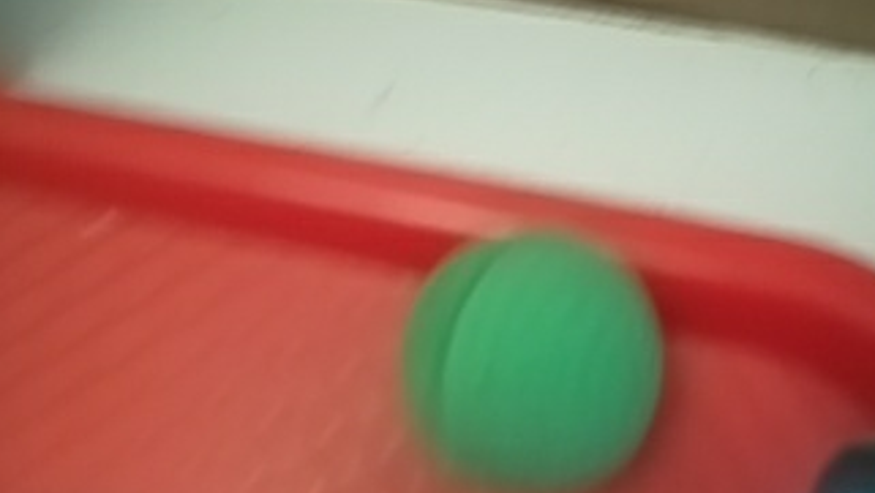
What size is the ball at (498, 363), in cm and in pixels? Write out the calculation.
Actual size ≈ 3.8 cm
Edge pixels: (404, 363), (661, 363)
Size in pixels = 661 − 404 = 257 px
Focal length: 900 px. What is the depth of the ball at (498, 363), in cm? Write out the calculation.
Depth = focal length × actual size ÷ size in pixels = 900 × 3.8 ÷ 257 = 13.3 cm
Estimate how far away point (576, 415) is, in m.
0.128
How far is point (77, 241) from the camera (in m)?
0.174
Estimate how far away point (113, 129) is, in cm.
16.3
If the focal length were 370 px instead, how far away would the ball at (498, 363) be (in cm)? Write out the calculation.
Depth = focal length × actual size ÷ size in pixels = 370 × 3.8 ÷ 257 = 5.5 cm
